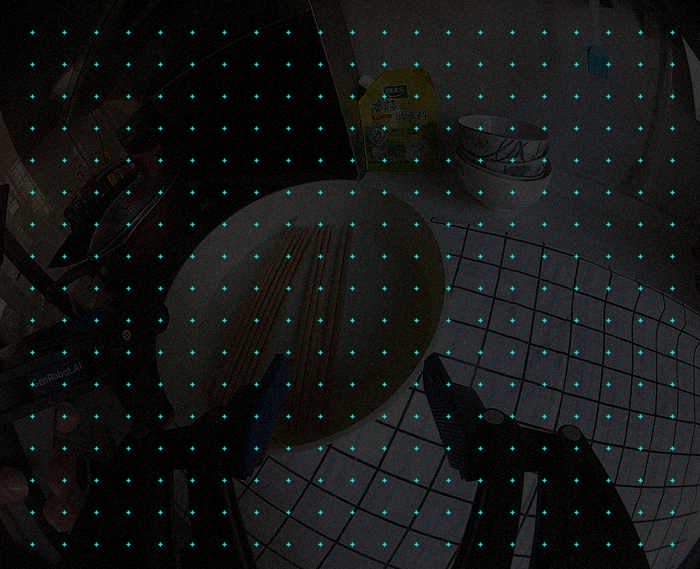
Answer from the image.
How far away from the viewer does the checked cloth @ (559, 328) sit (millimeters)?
222
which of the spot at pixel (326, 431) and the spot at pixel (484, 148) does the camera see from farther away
spot at pixel (484, 148)
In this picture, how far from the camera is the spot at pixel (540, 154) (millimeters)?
234
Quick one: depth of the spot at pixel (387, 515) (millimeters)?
165
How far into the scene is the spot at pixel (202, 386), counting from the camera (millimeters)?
247
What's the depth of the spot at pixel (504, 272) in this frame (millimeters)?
270
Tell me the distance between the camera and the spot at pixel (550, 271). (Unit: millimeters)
250
